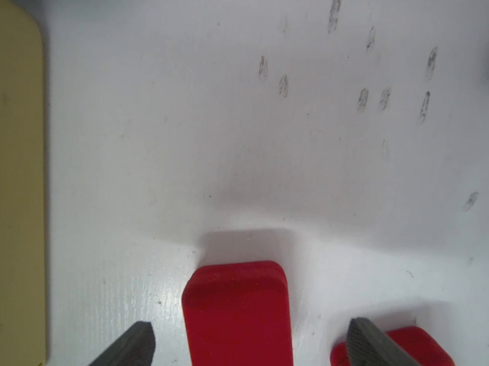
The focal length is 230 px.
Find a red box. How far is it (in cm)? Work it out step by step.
Pixel: (237, 324)
Opposite edges: (185, 329), (290, 322)
Span in pixels = sqrt((290 - 185)^2 + (329 - 322)^2) = 105 px
Actual span ≈ 5.2 cm
Depth = focal length * actual span / span in pixels = 230 * 5.2 / 105 = 11.4 cm
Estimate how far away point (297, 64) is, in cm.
11.3
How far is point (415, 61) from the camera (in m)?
0.111
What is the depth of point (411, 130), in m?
0.116
